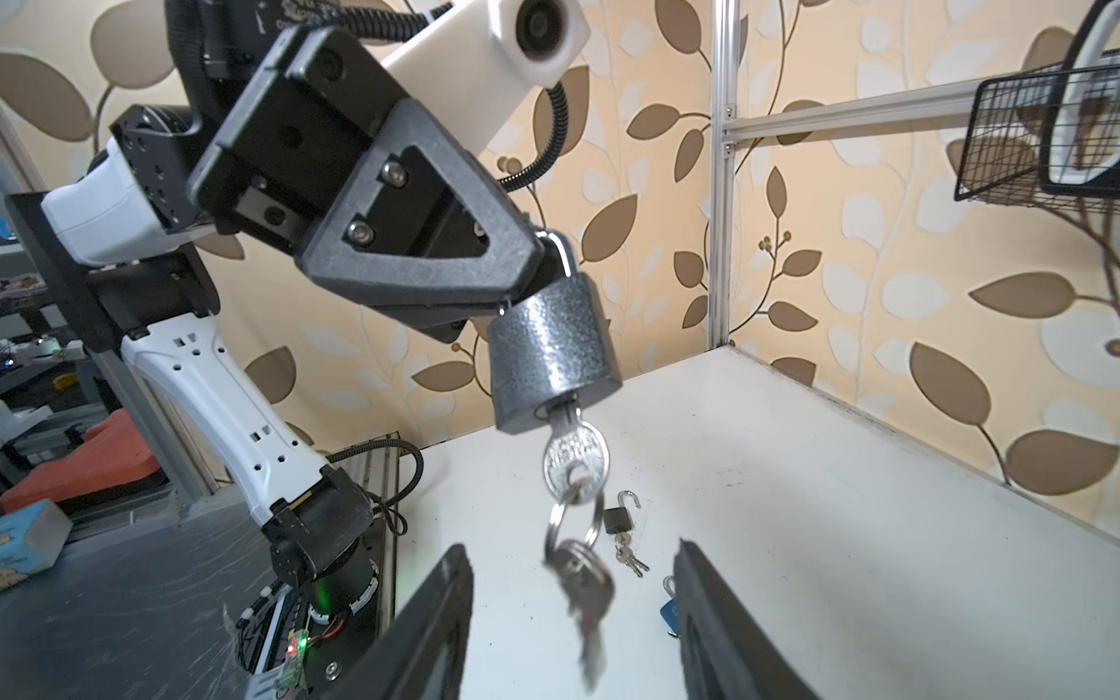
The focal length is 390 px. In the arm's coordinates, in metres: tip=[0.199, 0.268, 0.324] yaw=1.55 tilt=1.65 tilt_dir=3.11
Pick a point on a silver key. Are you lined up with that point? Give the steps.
Silver key: at (577, 445)
Spot straight below the gripper: (569, 564)
Offset right in the picture: about 0.005 m
Offset up in the picture: about 0.006 m
Picture right, in the arm's axes = (cos(yaw), sin(yaw)) = (cos(1.55), sin(1.55)) = (0.021, 1.000)
Picture up, in the arm's axes = (-sin(yaw), cos(yaw)) = (-1.000, 0.021)
Move = offset right * picture right + offset up * picture up = 0.005 * (0.021, 1.000) + 0.006 * (-1.000, 0.021) = (-0.006, 0.005) m
Goal = tip + move = (0.199, 0.268) + (-0.006, 0.005) = (0.193, 0.273) m
Distance to move = sqrt((-0.006)^2 + 0.005^2) = 0.008 m
Lined up (within 0.02 m)? 0.008 < 0.02, so yes
